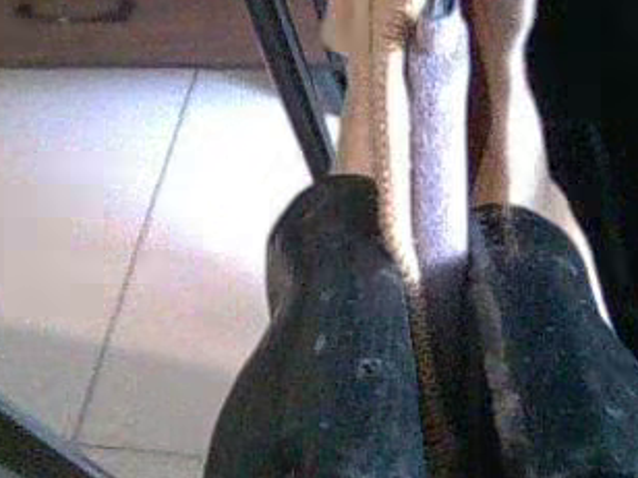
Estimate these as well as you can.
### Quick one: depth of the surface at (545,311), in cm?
7.1 cm

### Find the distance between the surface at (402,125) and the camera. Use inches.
3.1 in

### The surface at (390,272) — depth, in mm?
77 mm

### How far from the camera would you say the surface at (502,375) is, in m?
0.067 m

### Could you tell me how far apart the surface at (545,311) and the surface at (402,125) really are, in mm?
22 mm

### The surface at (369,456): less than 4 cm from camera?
nope

